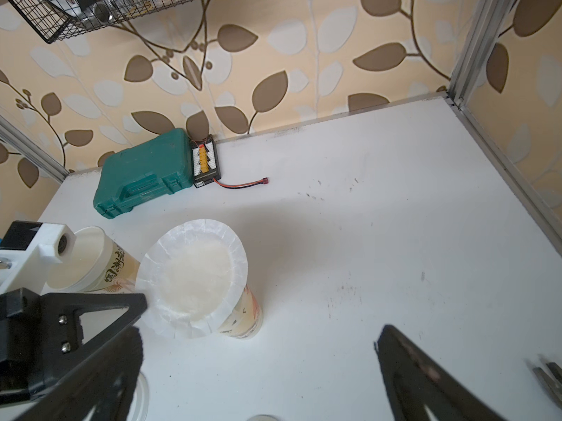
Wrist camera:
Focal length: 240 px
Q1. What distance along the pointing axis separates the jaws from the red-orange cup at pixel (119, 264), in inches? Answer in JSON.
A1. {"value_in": 8.1}

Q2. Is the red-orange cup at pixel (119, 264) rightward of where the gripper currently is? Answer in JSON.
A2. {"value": false}

